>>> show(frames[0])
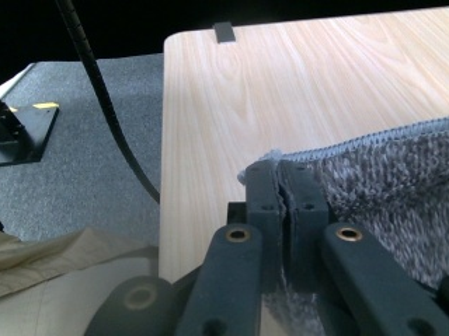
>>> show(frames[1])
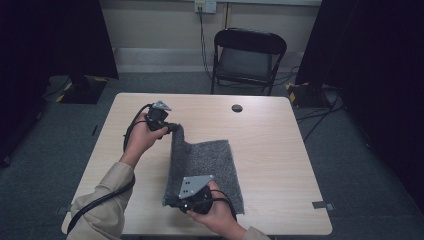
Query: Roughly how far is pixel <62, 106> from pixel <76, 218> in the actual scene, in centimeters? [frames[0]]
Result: 60
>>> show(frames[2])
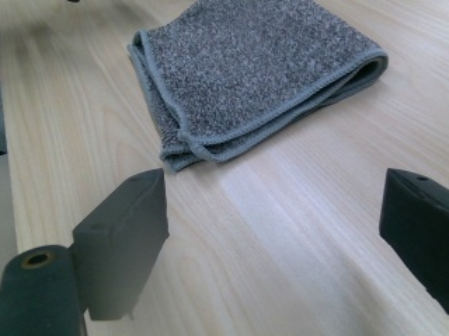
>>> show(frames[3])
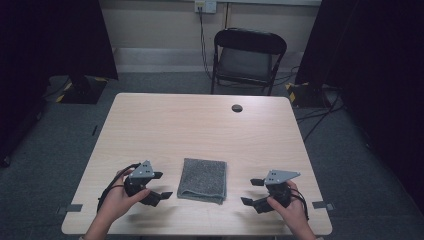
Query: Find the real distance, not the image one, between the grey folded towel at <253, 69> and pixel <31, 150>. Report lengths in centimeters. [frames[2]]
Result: 16
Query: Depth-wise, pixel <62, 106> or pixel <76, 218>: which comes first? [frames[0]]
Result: pixel <76, 218>
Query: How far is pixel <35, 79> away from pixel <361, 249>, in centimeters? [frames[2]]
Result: 29
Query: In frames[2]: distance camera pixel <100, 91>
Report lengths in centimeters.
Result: 25
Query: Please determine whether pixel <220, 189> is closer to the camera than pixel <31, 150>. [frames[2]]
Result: Yes.
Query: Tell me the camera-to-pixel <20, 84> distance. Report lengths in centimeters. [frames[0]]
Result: 147
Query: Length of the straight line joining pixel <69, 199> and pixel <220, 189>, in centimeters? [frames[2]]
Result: 9
